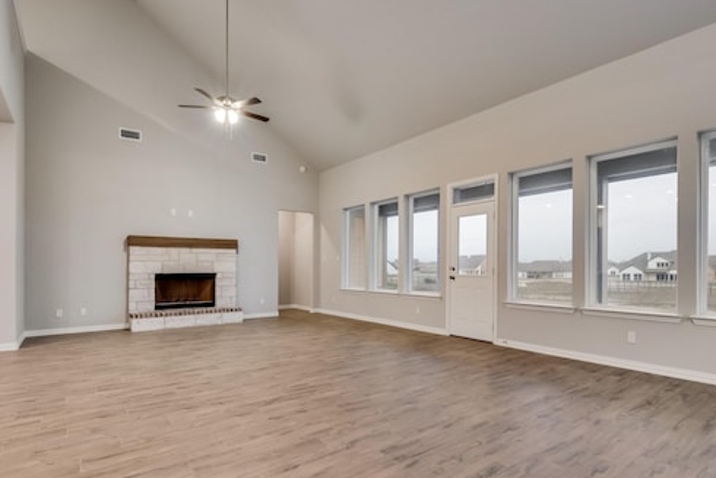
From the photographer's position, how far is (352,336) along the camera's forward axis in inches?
242

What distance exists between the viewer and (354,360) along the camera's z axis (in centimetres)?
464

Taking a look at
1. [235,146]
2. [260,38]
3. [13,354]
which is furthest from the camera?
[235,146]

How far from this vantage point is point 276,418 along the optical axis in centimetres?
290

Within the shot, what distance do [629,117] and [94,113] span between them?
768 cm

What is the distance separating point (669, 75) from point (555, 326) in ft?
9.54

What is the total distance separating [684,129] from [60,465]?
558cm

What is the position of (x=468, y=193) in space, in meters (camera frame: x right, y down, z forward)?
(1.72, -0.69, 6.21)

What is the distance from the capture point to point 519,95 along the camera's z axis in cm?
527

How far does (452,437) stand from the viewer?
8.34 ft

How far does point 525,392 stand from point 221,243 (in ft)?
19.9

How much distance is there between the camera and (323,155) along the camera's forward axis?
28.5 feet

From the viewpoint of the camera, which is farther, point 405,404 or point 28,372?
point 28,372

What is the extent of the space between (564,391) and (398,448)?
1.89 metres

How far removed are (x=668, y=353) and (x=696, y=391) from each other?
0.53 metres

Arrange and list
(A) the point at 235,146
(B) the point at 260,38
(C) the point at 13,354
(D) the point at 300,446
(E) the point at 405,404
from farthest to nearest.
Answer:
(A) the point at 235,146
(B) the point at 260,38
(C) the point at 13,354
(E) the point at 405,404
(D) the point at 300,446

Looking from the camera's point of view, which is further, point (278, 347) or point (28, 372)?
point (278, 347)

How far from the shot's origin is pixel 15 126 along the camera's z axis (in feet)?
17.5

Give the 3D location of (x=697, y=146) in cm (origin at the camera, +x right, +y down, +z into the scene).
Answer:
(328, -88, 379)

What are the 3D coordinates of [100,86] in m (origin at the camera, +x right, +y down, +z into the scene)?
(-4.22, -2.49, 6.91)

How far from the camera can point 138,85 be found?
7.24m

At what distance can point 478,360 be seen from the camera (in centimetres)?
460

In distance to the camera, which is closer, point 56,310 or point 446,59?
point 446,59
